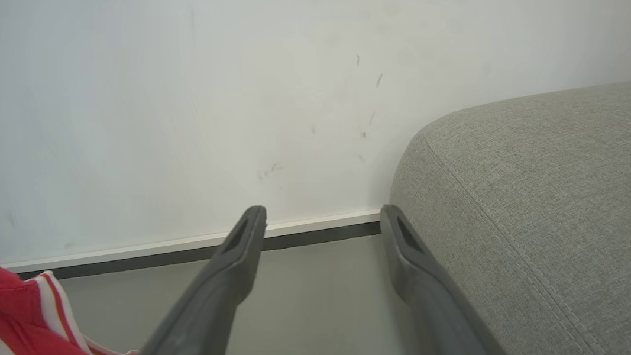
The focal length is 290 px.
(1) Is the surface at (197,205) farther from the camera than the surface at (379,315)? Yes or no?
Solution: Yes.
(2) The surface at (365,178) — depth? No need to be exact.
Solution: 22 inches.
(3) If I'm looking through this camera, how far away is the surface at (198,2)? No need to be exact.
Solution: 17 inches.
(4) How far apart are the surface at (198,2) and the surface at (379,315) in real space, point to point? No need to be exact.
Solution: 22 inches.
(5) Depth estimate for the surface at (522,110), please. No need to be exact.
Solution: 12 inches.
